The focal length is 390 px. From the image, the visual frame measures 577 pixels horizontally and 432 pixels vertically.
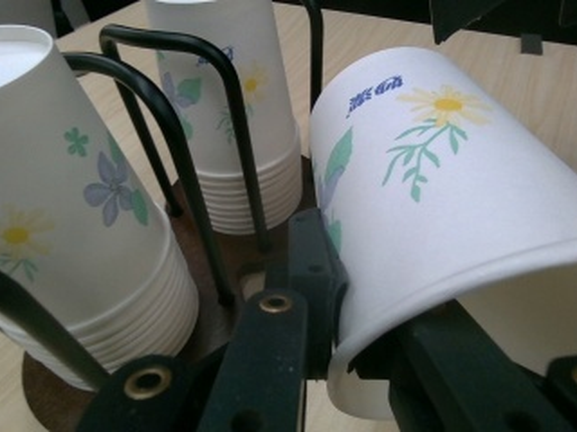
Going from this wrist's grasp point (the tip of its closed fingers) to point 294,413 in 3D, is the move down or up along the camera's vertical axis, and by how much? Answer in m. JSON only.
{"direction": "down", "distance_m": 0.016}

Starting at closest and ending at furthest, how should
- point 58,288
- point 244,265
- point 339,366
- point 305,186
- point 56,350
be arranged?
point 339,366
point 56,350
point 58,288
point 244,265
point 305,186

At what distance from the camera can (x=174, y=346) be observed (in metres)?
0.178

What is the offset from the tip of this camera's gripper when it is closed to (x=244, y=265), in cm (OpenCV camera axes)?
(-3.5, 2.0, 10.6)

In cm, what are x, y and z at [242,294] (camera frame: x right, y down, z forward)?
(-2.4, 4.1, 20.7)

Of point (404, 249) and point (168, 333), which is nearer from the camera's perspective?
point (404, 249)

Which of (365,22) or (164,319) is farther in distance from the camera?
(365,22)

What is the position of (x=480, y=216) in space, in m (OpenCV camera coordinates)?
(0.031, 0.000, 0.063)

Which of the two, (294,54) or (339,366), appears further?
(294,54)

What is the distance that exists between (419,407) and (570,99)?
361mm

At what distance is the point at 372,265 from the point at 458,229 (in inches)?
0.66

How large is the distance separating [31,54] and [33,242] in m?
0.052

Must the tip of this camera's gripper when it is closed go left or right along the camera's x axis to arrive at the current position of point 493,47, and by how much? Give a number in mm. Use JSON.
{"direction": "right", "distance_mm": 198}

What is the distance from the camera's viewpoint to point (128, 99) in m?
0.190

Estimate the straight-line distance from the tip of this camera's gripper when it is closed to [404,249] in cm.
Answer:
4.7

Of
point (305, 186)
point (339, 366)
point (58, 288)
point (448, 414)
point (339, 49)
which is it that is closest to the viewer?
point (448, 414)

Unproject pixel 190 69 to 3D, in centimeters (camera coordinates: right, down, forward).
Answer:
(-4.1, -6.2, 16.5)

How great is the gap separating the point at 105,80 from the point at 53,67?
336 mm

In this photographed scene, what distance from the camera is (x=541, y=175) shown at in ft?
0.220

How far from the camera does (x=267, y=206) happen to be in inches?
8.63

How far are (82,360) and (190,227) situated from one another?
0.130m

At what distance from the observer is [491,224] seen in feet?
0.201

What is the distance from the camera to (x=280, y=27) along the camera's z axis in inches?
18.40

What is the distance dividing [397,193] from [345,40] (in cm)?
40.1

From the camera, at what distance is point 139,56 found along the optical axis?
434 mm

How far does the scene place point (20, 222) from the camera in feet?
0.352

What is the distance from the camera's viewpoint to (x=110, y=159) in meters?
0.126
